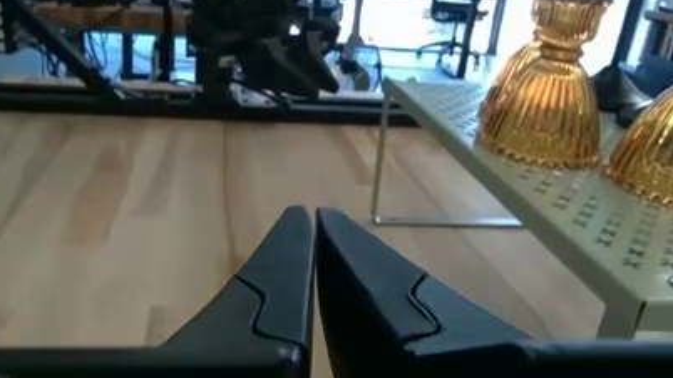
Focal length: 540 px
Does the camera see point (x=51, y=296) at a greater distance than point (x=339, y=221)?
Answer:
Yes
Which one is farther, camera-wise: point (x=444, y=139) or point (x=400, y=270)?
Answer:
Point (x=444, y=139)
hey which is further back, point (x=323, y=231) or point (x=241, y=156)
Answer:
Point (x=241, y=156)
Is point (x=179, y=224) nearer than 90 centimetres to the camera or not?
Answer:
Yes
